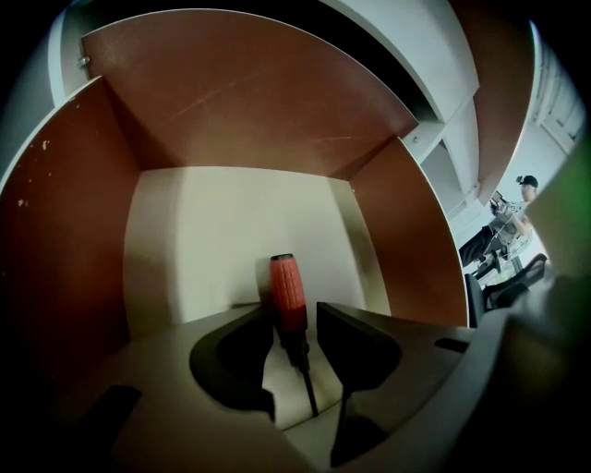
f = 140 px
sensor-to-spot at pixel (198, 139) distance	8.9 cm.
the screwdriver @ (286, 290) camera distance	10.0 cm.
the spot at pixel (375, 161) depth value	15.7 cm.
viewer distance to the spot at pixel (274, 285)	10.2 cm.
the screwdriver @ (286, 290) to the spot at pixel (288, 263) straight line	2.0 cm.
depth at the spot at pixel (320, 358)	10.8 cm.
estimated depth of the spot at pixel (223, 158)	11.9 cm.
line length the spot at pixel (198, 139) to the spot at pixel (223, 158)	3.2 cm.
